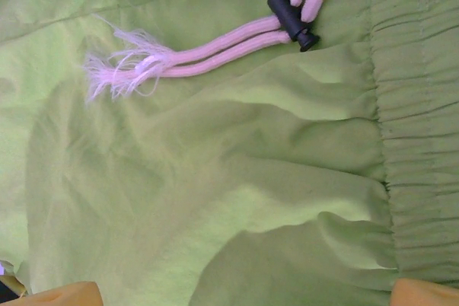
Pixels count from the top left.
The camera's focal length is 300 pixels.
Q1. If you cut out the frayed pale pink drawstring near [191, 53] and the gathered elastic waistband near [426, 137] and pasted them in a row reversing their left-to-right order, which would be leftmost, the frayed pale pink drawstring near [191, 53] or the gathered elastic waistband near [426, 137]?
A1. the gathered elastic waistband

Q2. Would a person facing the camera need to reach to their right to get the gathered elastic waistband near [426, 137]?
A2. no

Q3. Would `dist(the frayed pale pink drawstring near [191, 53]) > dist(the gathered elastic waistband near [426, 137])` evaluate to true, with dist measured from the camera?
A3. yes

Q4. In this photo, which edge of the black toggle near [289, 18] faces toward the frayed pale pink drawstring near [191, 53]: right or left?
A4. left

